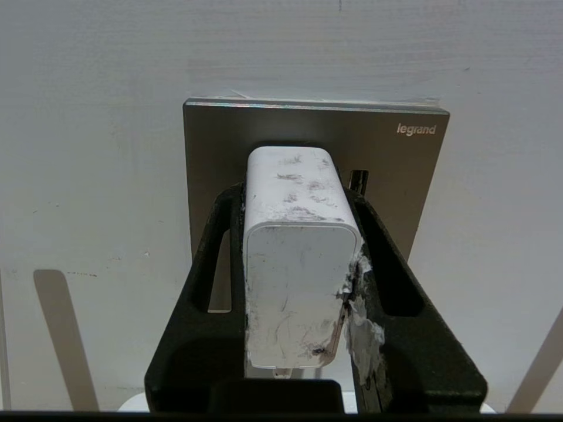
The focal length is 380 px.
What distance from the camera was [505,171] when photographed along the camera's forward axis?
0.14 metres

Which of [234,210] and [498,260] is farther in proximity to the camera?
[498,260]

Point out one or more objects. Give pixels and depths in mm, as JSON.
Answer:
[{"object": "adapter", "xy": [301, 234], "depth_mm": 85}, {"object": "grey wall socket", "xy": [316, 132], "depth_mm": 118}]

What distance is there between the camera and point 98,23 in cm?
11.0

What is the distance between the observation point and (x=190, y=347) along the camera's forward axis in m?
0.07

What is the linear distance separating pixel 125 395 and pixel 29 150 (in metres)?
0.14

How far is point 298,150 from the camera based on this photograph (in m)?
0.12

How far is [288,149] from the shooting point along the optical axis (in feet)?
0.38

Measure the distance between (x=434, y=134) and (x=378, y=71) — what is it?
0.086 feet

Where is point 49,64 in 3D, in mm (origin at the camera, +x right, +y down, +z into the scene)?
(-73, -46, 115)

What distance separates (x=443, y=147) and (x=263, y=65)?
0.07 m

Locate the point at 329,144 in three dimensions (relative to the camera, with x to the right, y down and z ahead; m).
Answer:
(0.015, -0.021, 0.120)

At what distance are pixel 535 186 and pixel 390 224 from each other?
57mm

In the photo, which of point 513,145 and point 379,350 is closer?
point 379,350

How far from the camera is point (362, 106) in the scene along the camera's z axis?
0.12 meters

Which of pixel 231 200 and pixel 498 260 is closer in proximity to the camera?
pixel 231 200

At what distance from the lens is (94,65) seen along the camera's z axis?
0.380 feet

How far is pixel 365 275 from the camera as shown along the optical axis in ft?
0.28
